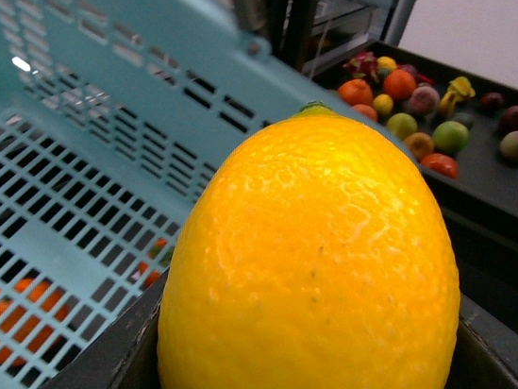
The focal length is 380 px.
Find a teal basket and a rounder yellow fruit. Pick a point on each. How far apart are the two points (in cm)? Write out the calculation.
Teal basket: at (113, 84), depth ≈ 29.0 cm
Rounder yellow fruit: at (310, 303), depth ≈ 5.9 cm
Gap across the image ≈ 16.1 cm
Depth gap = 29.0 - 5.9 = 23.1 cm
Total distance = √(gap across the image² + depth gap²) = √(16.1² + 23.1²) = 28.2 cm
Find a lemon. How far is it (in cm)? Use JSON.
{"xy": [383, 102], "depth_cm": 101.6}
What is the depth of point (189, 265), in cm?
6.7
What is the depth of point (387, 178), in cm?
6.9
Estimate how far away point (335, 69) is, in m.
1.093
